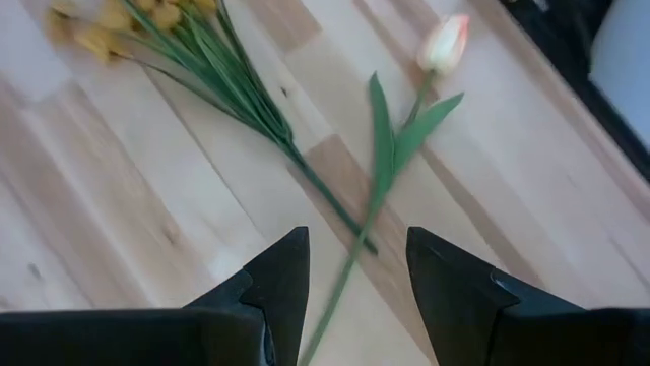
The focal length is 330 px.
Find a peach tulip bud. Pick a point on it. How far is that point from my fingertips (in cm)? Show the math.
Where the fingertips would meet: at (358, 243), depth: about 11.0 cm
Peach tulip bud: at (441, 51), depth: about 24.0 cm
Forward = object depth - fingertip depth = 24.0 - 11.0 = 13.0 cm
Right of the fingertips: about 7.3 cm
Down from the fingertips: about -11.8 cm
Distance = sqrt(forward^2 + right^2 + down^2) = sqrt(13.0^2 + 7.3^2 + (-11.8)^2) = 19.0 cm
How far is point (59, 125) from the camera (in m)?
0.237
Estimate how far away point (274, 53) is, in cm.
25.7
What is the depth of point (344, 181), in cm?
24.8
